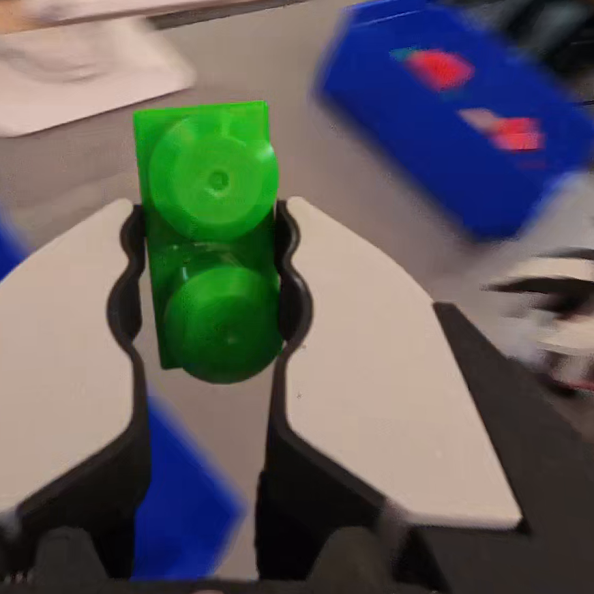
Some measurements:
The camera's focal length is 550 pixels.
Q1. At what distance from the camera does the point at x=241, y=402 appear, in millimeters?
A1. About 386 millimeters.

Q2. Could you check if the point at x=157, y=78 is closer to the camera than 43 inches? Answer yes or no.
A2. Yes.

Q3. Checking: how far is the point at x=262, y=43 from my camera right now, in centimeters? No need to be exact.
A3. About 66 centimeters.

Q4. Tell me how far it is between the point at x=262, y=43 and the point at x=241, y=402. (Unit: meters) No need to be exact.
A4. About 0.47 meters.

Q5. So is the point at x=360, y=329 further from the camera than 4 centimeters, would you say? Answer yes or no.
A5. Yes.

